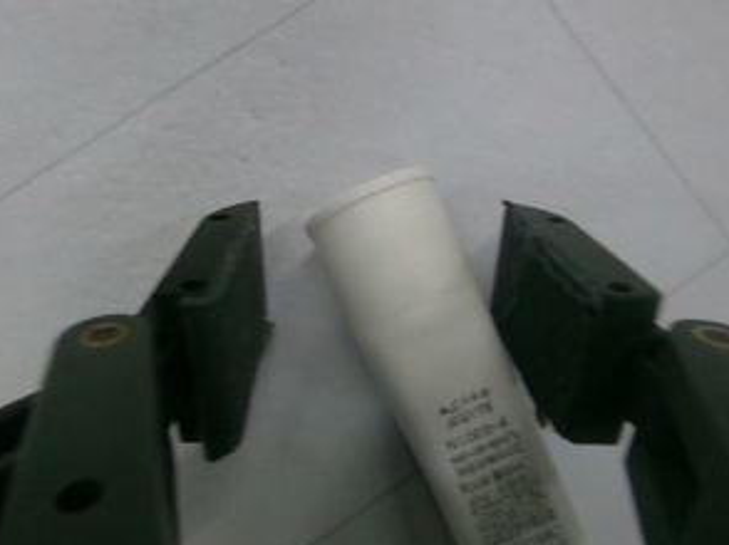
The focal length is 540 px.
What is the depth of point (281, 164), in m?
0.107
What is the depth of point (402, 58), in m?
0.110
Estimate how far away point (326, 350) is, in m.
0.105
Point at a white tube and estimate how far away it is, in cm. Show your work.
Location: (383, 236)
Opposite edges: (401, 425), (514, 375)
Apparent size = sqrt((514 - 401)^2 + (425 - 375)^2) = 124 px
Real size: about 2.0 cm
Distance = focal length * real size / apparent size = 540 * 2.0 / 124 = 8.7 cm
